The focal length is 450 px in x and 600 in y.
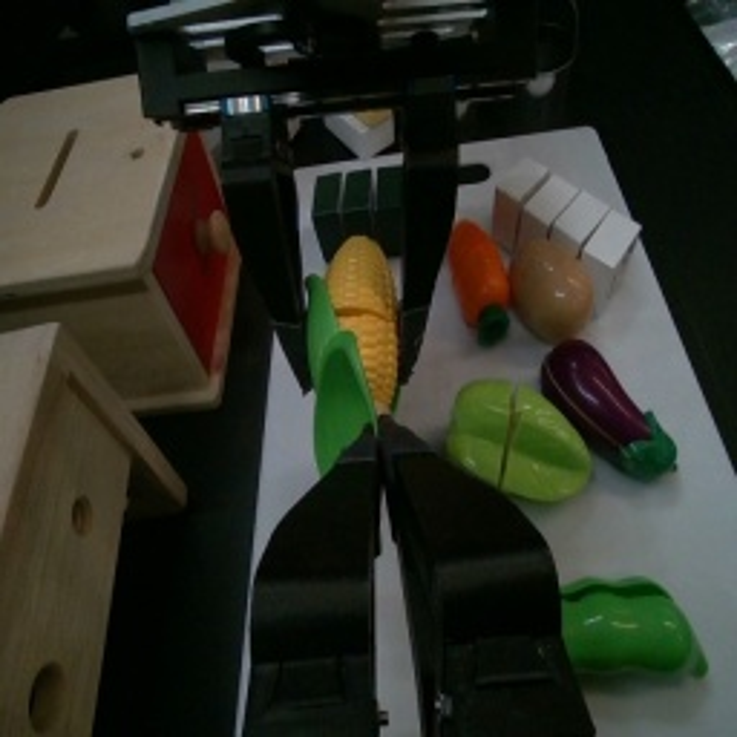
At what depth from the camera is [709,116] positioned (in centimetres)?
37.2

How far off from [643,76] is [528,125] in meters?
0.115

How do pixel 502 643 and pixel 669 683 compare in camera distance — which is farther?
pixel 669 683

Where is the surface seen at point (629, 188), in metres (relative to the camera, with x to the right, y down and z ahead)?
(0.202, -0.107, 0.348)

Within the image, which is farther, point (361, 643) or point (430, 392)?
point (430, 392)

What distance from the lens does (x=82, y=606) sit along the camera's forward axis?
0.184 m

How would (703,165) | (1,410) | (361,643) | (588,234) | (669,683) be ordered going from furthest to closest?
(703,165) → (588,234) → (669,683) → (1,410) → (361,643)

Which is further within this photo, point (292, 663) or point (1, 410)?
point (1, 410)

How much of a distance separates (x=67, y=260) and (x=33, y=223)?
40 mm

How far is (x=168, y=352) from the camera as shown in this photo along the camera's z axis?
28.1 cm

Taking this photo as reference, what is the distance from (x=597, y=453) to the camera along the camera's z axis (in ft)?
0.821

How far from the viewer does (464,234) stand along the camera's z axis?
1.016 ft

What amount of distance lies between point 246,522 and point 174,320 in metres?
0.100

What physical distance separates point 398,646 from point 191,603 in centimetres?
11.8

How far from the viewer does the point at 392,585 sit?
0.241 m

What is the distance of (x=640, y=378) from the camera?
0.275 meters

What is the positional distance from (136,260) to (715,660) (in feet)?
1.030

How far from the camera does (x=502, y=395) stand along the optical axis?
239mm

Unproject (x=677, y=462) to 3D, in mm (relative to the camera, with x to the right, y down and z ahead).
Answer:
(173, 38, 250)

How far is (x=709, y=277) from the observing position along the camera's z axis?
0.993 feet

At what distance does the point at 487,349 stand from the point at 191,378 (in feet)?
0.645

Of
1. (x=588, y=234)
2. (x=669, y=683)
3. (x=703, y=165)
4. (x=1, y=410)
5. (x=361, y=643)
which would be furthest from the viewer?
(x=703, y=165)

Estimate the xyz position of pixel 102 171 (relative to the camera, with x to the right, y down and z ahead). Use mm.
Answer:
(-157, -89, 263)
